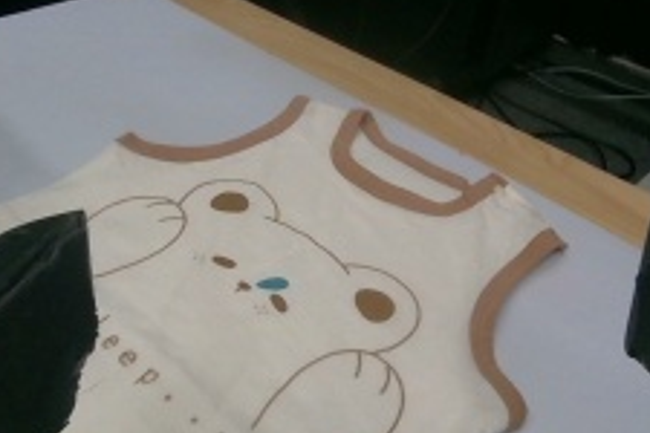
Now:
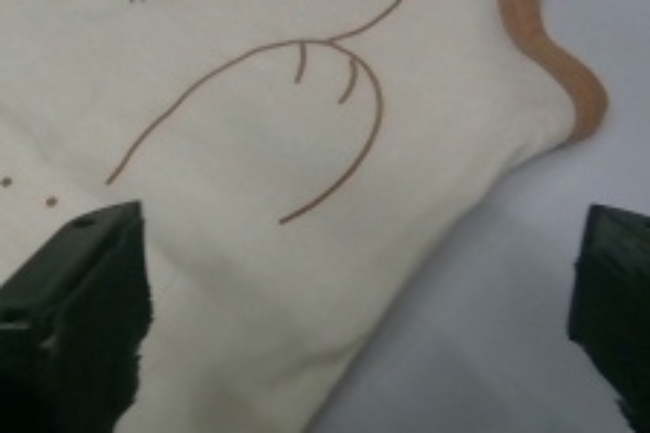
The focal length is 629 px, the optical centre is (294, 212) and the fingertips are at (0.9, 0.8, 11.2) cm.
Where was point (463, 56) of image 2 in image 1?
[449, 372]
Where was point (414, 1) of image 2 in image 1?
[422, 333]
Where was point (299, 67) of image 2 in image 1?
[357, 368]
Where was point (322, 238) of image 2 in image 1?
out of view
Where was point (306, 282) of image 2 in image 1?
out of view
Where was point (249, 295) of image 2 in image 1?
out of view
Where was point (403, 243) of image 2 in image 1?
out of view
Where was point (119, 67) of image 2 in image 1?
[255, 355]
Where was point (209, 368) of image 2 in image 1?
out of view
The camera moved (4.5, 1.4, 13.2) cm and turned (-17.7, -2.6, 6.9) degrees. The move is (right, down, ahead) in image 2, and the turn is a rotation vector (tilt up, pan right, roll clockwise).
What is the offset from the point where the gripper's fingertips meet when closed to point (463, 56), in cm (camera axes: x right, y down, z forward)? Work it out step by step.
Same point in image 1: (449, 372)
Lens distortion: small
Corrected for the turn = (449, 372) rotated by (17.7, 2.6, -6.9) degrees = (482, 154)
Shift in y = 154 - 56 = 98 px
Pixels from centre = 154 - 212 = -58 px
Depth = (focal length * move down - pixels from centre * move ahead) / shift = (629 * 1.4 - (-58) * 13.2) / 98 = (880.6 - (-765.6)) / 98 = 1646.2 / 98 = 16.8 cm
Right of the camera = (x - centre x) * depth / focal length = (463 - 294) * 16.8 / 629 = 4.5 cm
Down from the camera = (y - centre y) * depth / focal length = (56 - 212) * 16.8 / 629 = -4.2 cm
Offset = (right, down, depth) - fingertips = (4.5, -4.2, 16.8) - (0.9, 0.8, 11.2) = (3.6, -5.0, 5.6) cm
If I closed now, would that point be between the fingertips? no
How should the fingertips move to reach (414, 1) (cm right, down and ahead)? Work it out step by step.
Same point in image 1: (422, 333)
Lens distortion: small
Corrected for the turn = (422, 333) rotated by (17.7, 2.6, -6.9) degrees = (453, 119)
Shift in y = 119 - 1 = 118 px
Pixels from centre = 119 - 212 = -93 px
Depth = (focal length * move down - pixels from centre * move ahead) / shift = (629 * 1.4 - (-93) * 13.2) / 118 = (880.6 - (-1227.6)) / 118 = 2108.2 / 118 = 17.9 cm
Right of the camera = (x - centre x) * depth / focal length = (414 - 294) * 17.9 / 629 = 3.4 cm
Down from the camera = (y - centre y) * depth / focal length = (1 - 212) * 17.9 / 629 = -6.0 cm
Offset = (right, down, depth) - fingertips = (3.4, -6.0, 17.9) - (0.9, 0.8, 11.2) = (2.5, -6.8, 6.7) cm
If I closed now, would that point be between the fingertips? no
